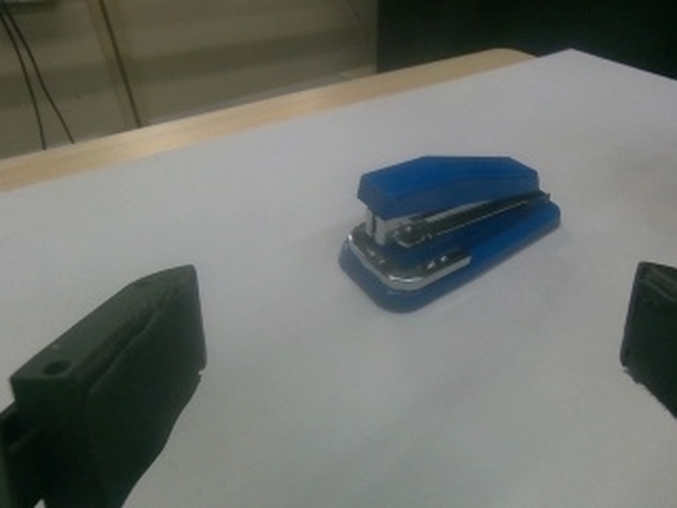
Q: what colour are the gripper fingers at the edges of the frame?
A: The gripper fingers are black.
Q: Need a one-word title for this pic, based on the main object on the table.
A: Stapler
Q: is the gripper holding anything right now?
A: No, the jaws are empty.
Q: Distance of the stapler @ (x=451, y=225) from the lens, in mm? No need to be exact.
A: 234 mm
